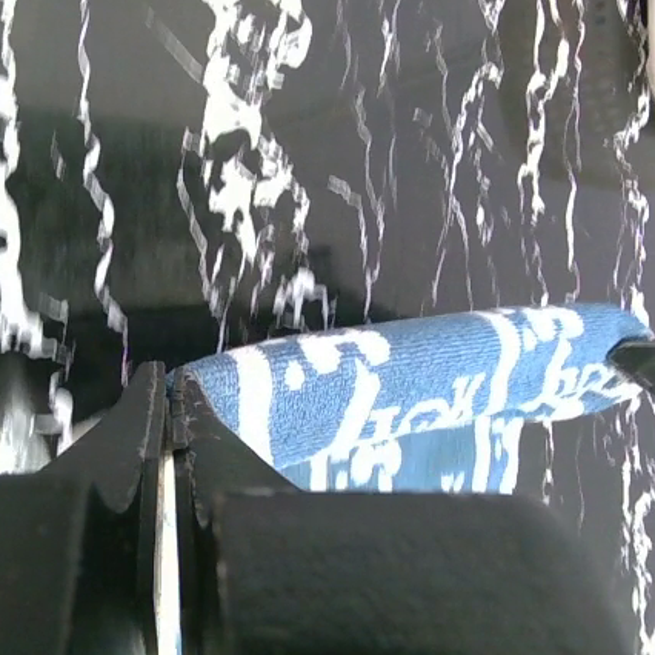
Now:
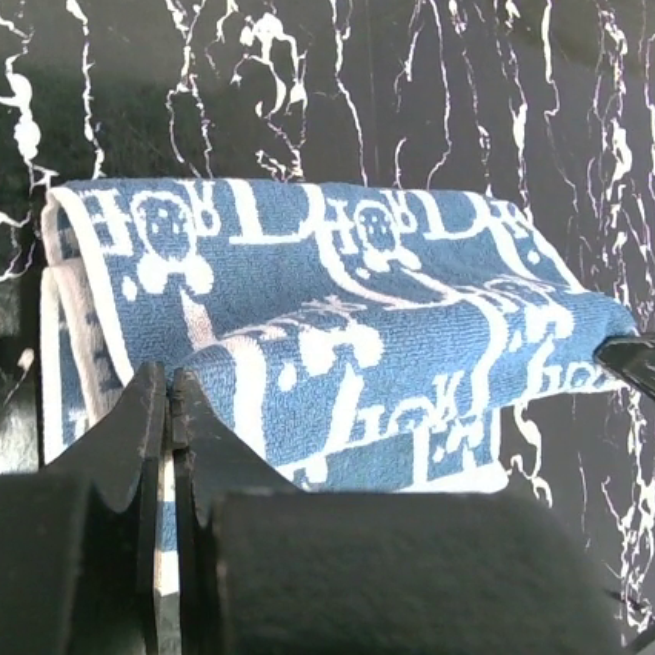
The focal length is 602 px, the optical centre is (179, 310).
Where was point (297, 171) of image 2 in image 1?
hidden
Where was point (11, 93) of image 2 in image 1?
[54, 412]
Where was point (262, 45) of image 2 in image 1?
[294, 303]
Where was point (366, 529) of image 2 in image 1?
on the gripper
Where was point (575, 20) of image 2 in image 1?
[599, 198]
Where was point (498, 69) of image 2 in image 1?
[522, 266]
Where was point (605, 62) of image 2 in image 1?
[626, 232]
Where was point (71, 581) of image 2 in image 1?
on the gripper
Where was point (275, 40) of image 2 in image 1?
[307, 295]
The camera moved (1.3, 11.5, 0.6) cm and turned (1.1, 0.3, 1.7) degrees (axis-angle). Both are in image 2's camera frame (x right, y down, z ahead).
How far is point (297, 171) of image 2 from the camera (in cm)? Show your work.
Same point in image 1: hidden, so can't triangulate
Estimated depth ≈ 26.8 cm
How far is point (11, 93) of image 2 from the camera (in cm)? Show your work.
Same point in image 1: (54, 412)
Lens distortion: small
Corrected for the turn = (54, 412) rotated by (-1.1, -0.3, -1.7) degrees = (54, 428)
Disparity in y = 428 − 93 = 335 px
Pixels from centre = 428 − 310 = 118 px
Depth = (focal length × move down − pixels from centre × move ahead) / disparity = (602 × 11.5 − 118 × 0.6) / 335 = (6923 − 70.8) / 335 = 6852.2 / 335 = 20.5 cm
